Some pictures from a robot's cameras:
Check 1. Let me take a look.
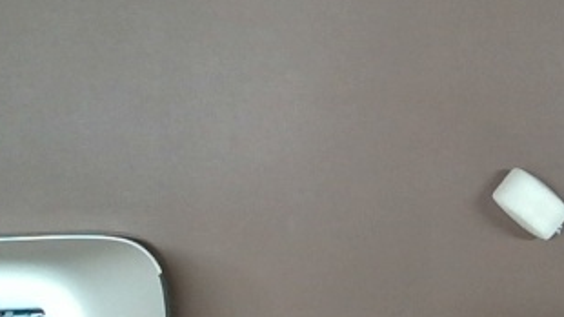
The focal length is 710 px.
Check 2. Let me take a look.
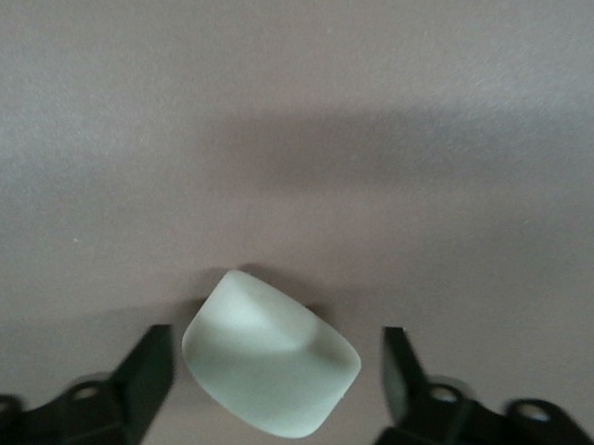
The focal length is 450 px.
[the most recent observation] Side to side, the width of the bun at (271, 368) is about 6 cm.
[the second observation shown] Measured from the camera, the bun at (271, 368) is 14 cm away.
